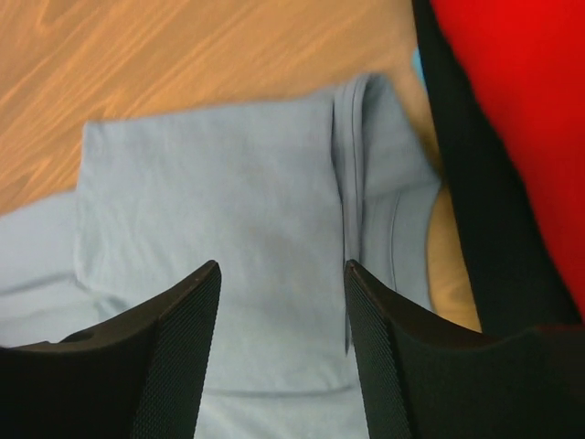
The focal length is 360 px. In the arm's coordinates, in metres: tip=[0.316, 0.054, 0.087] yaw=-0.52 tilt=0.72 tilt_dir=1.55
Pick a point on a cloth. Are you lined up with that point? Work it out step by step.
Cloth: at (516, 48)
Spot straight below the gripper: (331, 226)
Offset right in the image ~ 0.076 m
Offset up in the image ~ 0.079 m
Image right, in the arm's axes = (cos(yaw), sin(yaw)) = (cos(-0.52), sin(-0.52)) = (0.868, -0.497)
Image up, in the arm's axes = (-sin(yaw), cos(yaw)) = (0.497, 0.868)
Move = offset right * image right + offset up * image up = 0.076 * (0.868, -0.497) + 0.079 * (0.497, 0.868) = (0.105, 0.031) m
Goal = tip + move = (0.316, 0.054) + (0.105, 0.031) = (0.421, 0.085) m
Length of the move = sqrt(0.105**2 + 0.031**2) = 0.109 m
Lined up (within 0.02 m)? 0.109 >= 0.02, so no
